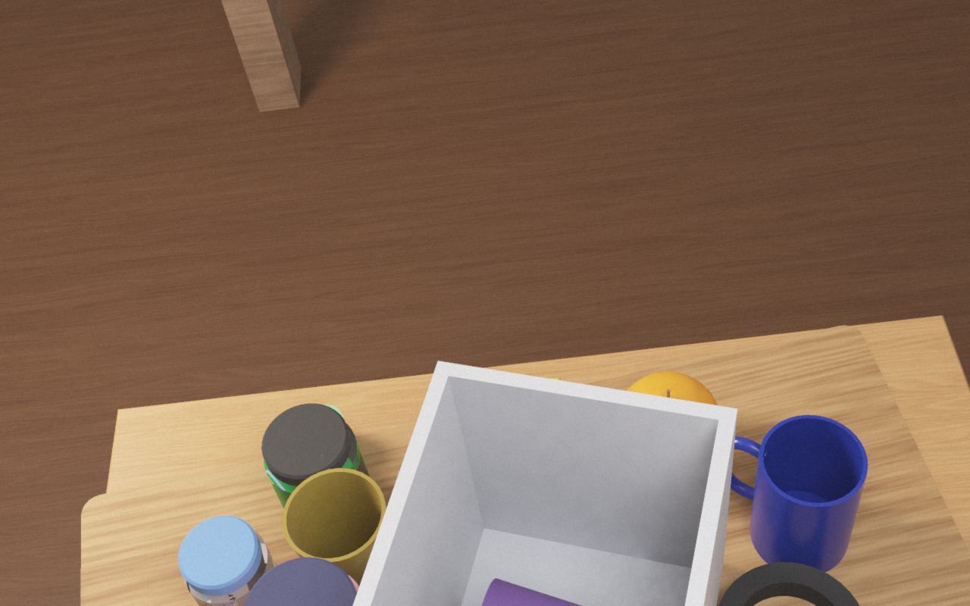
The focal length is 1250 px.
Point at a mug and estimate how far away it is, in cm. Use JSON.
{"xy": [808, 475], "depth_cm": 97.0}
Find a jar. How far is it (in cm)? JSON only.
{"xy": [223, 560], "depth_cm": 90.6}
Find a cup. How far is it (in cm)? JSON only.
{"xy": [335, 519], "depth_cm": 96.4}
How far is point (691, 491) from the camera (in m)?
0.87
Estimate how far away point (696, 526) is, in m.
0.91
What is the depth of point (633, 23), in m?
2.60
